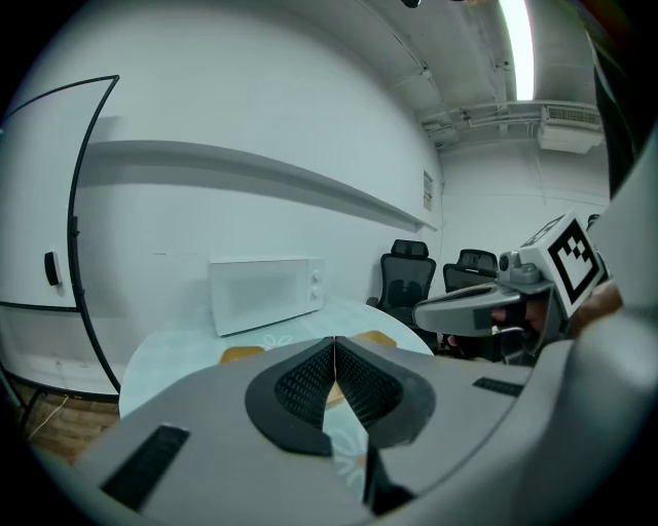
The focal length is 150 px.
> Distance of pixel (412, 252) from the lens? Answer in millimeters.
1431 mm
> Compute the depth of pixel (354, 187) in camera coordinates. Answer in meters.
1.049 m
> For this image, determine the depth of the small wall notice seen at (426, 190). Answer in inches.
78.0 in
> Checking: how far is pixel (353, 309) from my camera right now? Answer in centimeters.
77.3 cm
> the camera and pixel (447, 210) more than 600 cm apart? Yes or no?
No
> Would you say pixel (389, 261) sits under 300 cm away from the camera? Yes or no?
Yes
